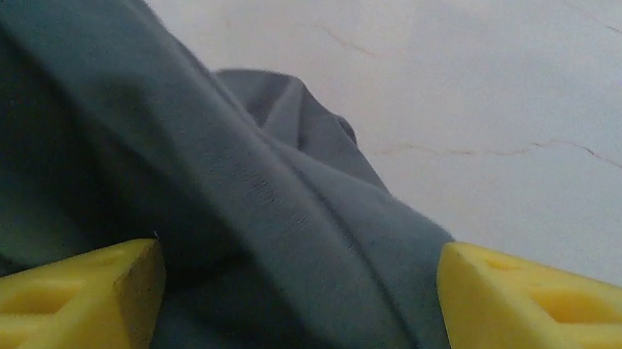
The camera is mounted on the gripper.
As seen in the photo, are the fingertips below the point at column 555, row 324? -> no
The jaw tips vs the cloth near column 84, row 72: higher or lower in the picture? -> lower
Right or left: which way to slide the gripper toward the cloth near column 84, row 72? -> left
